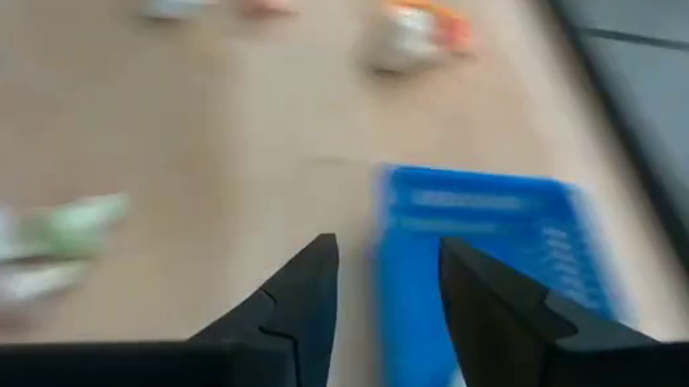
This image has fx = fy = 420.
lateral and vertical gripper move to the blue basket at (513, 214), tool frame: Right by 83 mm, down by 48 mm.
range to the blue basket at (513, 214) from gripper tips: 158 mm.
